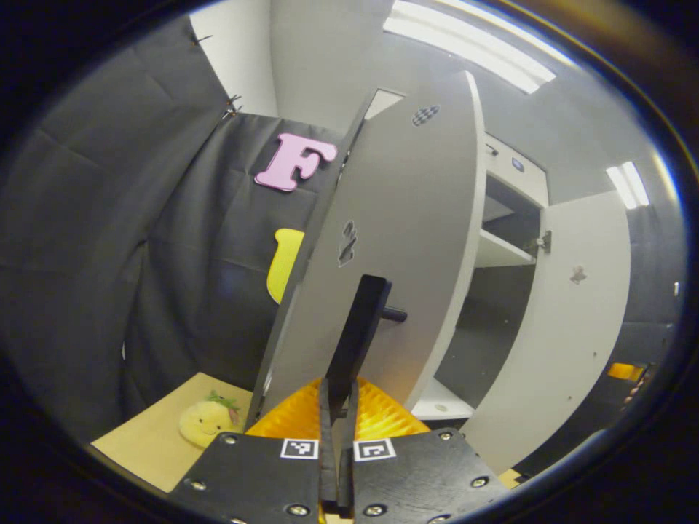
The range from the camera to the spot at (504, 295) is 47.7 cm.
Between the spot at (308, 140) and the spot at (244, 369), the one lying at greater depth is the spot at (308, 140).
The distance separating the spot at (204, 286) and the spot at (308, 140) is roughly 76.9 cm.
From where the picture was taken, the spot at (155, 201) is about 63.5 cm away.
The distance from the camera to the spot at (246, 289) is 72.9 cm.
